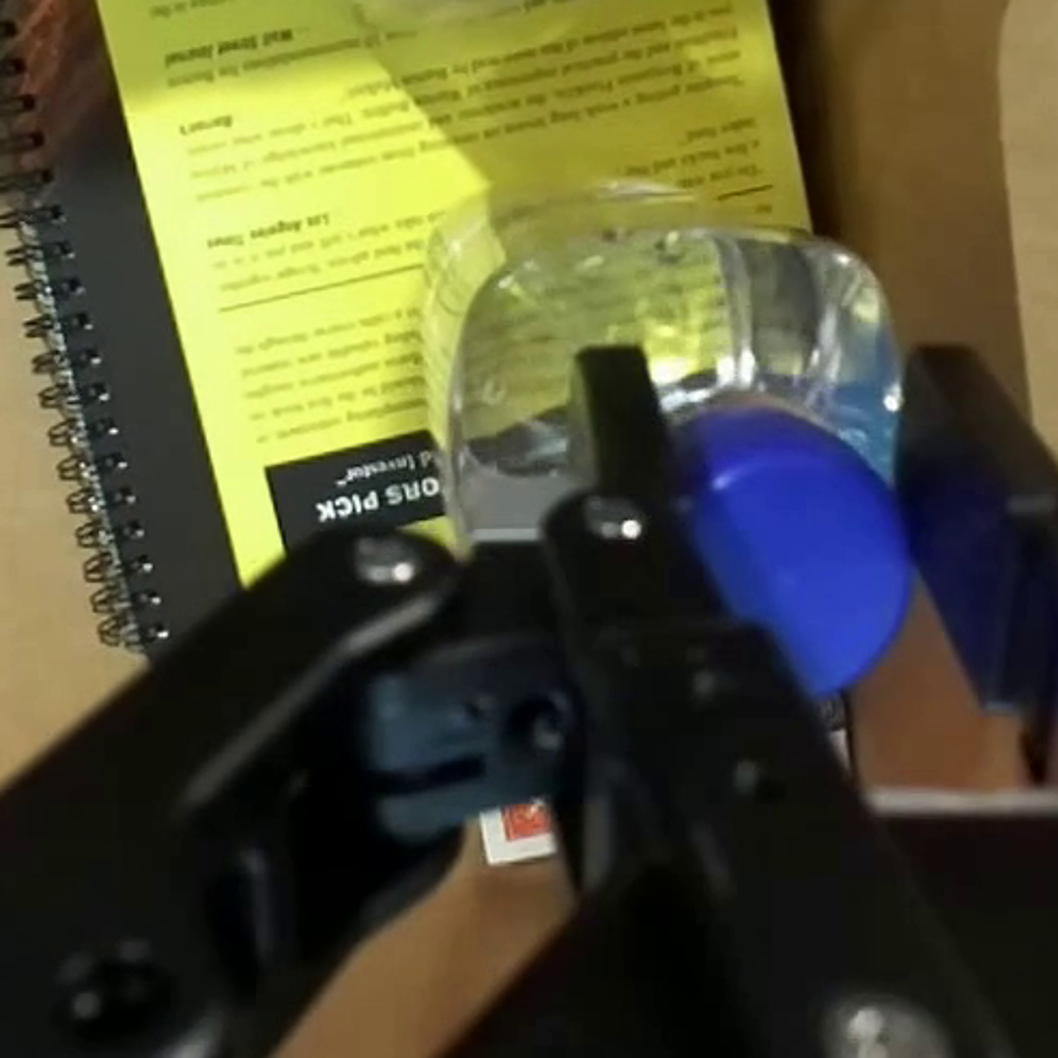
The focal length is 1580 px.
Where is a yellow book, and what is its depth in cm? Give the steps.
Position in the image: (319, 125)
Edges: (125, 132), (764, 9)
Apparent span = √((764 − 125)² + (132 − 9)²) = 651 px
True span ≈ 13.7 cm
Depth = focal length × true span / apparent span = 1580 × 13.7 / 651 = 33.3 cm
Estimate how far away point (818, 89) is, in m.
0.332
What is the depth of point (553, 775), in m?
0.122
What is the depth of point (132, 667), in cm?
37.1
